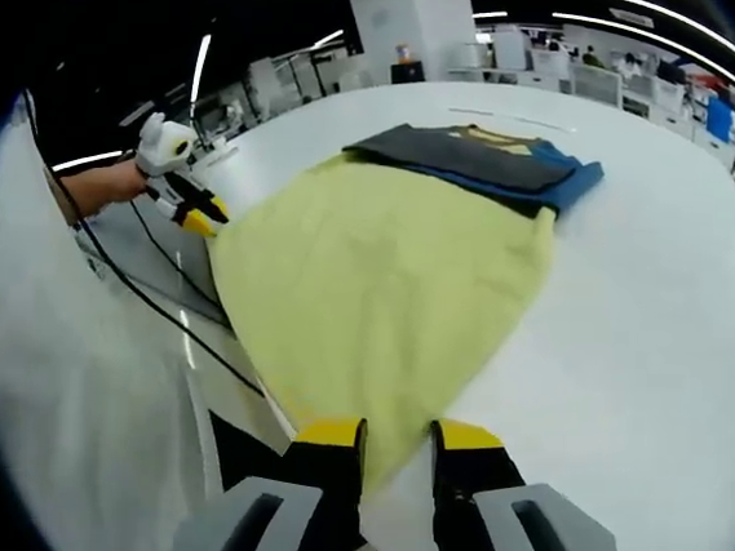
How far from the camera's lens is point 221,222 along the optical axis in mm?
356

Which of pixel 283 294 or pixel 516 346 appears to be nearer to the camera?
pixel 516 346

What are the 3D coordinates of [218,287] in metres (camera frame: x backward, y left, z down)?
(-0.245, 0.149, 0.010)

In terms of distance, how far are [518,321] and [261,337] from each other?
0.17 meters

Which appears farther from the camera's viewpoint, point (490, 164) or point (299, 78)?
point (299, 78)

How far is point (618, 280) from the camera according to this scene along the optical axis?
4.96 inches

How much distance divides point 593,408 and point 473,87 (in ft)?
3.47

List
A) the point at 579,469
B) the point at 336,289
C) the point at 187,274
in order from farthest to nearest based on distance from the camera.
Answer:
the point at 187,274, the point at 336,289, the point at 579,469

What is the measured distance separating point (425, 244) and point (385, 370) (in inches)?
3.96

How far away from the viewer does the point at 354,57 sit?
112.96 inches

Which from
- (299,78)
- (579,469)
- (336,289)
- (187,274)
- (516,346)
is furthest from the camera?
(299,78)

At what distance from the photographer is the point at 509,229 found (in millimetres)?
186

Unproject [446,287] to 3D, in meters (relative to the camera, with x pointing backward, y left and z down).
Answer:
(-0.163, -0.048, 0.007)

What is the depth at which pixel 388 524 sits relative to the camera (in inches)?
3.14

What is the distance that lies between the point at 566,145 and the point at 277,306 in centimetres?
42.4

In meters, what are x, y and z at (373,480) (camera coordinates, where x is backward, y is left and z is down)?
(-0.096, -0.001, 0.090)

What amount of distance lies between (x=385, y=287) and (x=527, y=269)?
0.09 m

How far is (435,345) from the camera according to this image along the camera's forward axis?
138mm

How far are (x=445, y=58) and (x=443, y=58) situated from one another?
0.045 feet

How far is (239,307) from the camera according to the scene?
0.21 metres

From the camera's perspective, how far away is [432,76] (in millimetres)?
2252

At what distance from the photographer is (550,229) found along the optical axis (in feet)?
0.55

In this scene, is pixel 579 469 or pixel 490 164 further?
pixel 490 164
